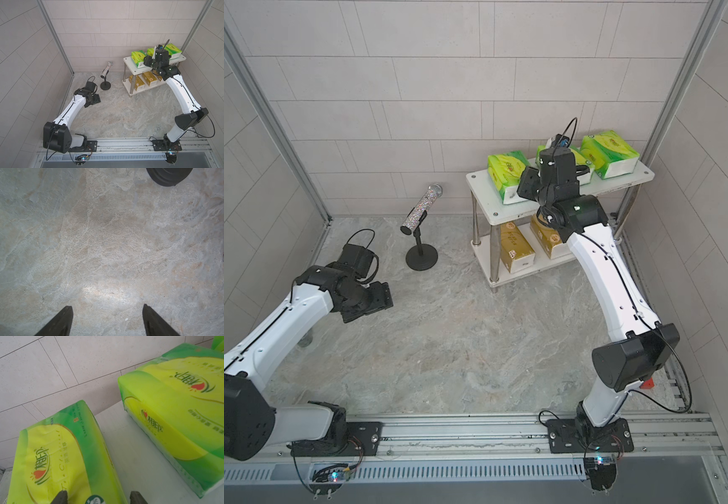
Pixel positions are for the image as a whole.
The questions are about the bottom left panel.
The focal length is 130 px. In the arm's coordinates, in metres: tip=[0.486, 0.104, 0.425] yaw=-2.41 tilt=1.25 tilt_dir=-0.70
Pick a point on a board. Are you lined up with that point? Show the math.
Board: pixel (149, 460)
Spot straight below the gripper: (99, 496)
Gap right in the picture: about 0.042 m
Gap up in the picture: about 0.050 m
Picture right, in the arm's axes = (cos(yaw), sin(yaw)) = (cos(-2.41), sin(-2.41)) = (-0.744, -0.668)
Picture up, in the arm's axes = (-sin(yaw), cos(yaw)) = (0.668, -0.744)
Move = gap right * picture right + gap up * picture up = 0.042 * (-0.744, -0.668) + 0.050 * (0.668, -0.744) = (0.002, -0.065) m
Target = tip + move = (0.486, 0.104) + (0.002, -0.065) = (0.488, 0.039) m
Length of the move = sqrt(0.002^2 + (-0.065)^2) = 0.065 m
Lined up (within 0.02 m)? 0.065 >= 0.02, so no
